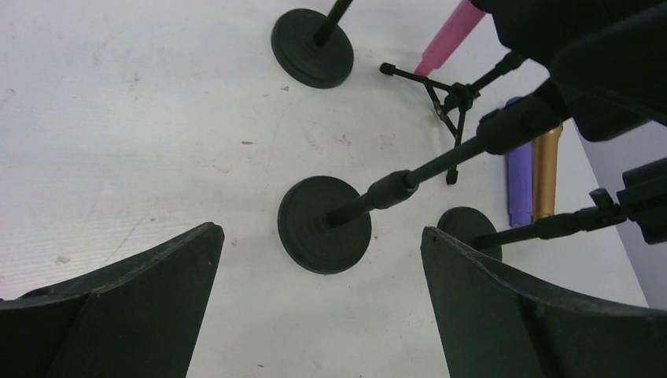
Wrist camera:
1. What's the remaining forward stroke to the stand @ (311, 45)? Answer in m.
0.337 m.
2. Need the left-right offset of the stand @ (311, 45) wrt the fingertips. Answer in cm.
2.4 cm left.
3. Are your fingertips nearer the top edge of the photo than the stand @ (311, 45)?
No.
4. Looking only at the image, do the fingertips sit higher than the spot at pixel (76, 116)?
No.
